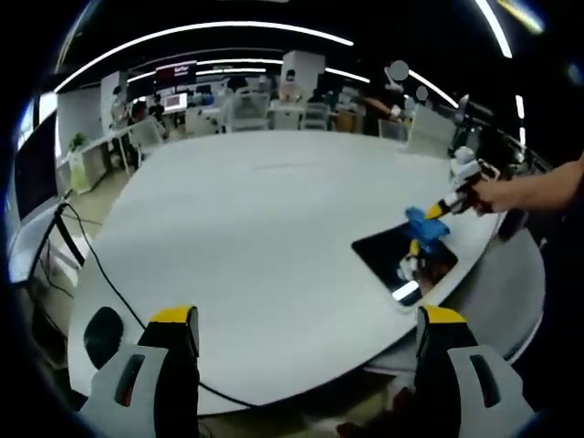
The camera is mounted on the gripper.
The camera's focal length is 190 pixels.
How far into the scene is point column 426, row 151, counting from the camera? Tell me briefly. Estimated at 1.198 m.
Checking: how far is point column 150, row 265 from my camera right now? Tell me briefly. Estimated at 0.260 m.
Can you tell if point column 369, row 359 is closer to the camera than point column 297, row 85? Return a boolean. True
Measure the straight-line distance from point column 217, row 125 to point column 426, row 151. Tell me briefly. About 2.561 m apart.
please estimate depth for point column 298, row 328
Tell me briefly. The camera is 0.222 m from point column 298, row 328.
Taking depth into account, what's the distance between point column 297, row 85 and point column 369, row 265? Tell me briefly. Straight line: 4.595 m.
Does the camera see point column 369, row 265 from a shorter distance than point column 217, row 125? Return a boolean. True
